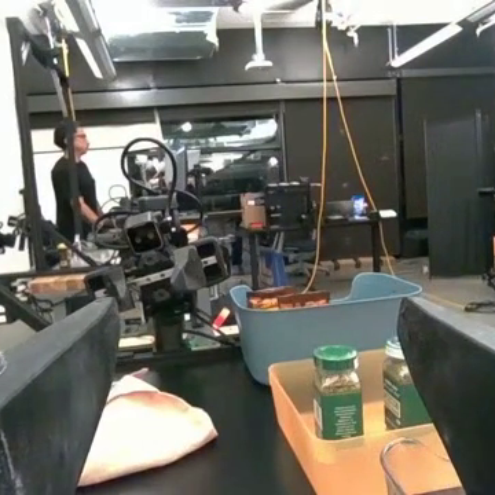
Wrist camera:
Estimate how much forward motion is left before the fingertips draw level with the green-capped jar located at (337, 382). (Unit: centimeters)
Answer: roughly 27.3 cm
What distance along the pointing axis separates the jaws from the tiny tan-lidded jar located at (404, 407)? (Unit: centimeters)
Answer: roughly 27.4 cm
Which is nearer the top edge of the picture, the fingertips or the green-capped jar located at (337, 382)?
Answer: the fingertips
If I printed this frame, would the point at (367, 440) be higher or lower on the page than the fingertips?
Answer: lower
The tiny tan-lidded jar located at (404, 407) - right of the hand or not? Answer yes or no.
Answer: yes
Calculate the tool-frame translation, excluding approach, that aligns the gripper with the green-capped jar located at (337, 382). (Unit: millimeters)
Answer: 100 mm right, 228 mm down
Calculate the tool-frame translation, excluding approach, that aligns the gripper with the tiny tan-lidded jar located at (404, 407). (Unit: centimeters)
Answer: 17.3 cm right, 26.0 cm down
